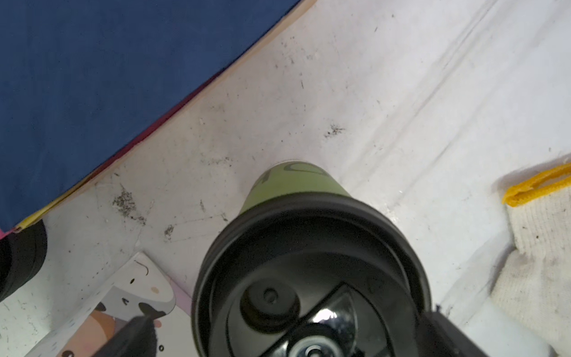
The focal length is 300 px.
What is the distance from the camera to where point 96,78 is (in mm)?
145

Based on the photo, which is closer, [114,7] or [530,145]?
[114,7]

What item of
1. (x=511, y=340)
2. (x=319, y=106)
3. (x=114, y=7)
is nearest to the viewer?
(x=114, y=7)

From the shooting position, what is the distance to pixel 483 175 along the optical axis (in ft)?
0.710

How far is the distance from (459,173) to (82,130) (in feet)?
0.772

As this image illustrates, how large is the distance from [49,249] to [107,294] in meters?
0.085

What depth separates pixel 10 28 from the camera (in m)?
0.138

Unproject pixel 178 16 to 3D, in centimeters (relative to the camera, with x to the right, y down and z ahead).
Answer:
(-5.0, -7.1, 13.8)

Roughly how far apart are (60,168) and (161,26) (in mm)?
87

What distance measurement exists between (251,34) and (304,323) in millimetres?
117

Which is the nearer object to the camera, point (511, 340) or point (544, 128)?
point (544, 128)

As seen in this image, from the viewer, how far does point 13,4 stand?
0.443ft

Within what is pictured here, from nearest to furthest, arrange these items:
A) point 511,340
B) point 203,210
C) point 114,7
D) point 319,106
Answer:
point 114,7, point 319,106, point 203,210, point 511,340

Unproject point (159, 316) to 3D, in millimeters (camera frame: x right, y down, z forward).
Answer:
(-81, 82, 200)

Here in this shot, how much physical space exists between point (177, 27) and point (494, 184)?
226mm

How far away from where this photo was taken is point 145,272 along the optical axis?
218mm

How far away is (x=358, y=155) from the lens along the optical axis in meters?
0.212

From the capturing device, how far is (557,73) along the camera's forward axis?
19.7 cm

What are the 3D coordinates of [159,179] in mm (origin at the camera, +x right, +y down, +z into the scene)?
(-90, 0, 216)

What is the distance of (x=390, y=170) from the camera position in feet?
0.705

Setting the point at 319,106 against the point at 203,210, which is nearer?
the point at 319,106

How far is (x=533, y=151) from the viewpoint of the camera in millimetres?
212

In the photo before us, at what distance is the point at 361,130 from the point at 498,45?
0.099 meters
